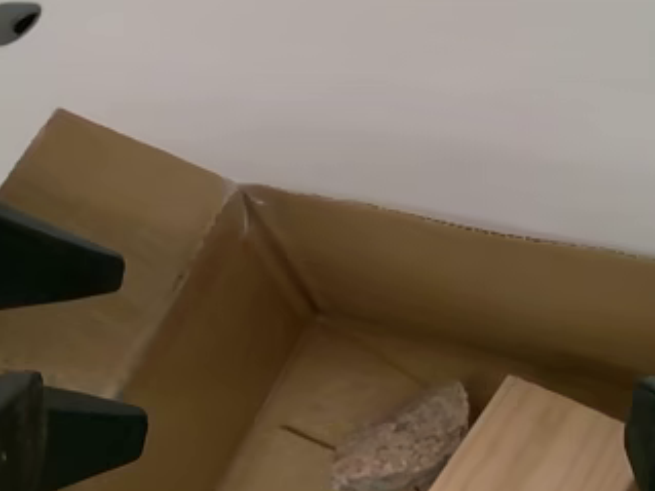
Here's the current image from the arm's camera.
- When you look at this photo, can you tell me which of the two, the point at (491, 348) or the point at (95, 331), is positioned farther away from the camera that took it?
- That's the point at (491, 348).
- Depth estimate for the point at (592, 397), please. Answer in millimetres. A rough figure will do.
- 350 mm or so.
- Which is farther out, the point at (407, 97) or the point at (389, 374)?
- That would be the point at (407, 97).
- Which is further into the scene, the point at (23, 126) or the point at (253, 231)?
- The point at (23, 126) is the more distant one.
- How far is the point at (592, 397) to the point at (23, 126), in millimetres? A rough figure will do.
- ~504 mm
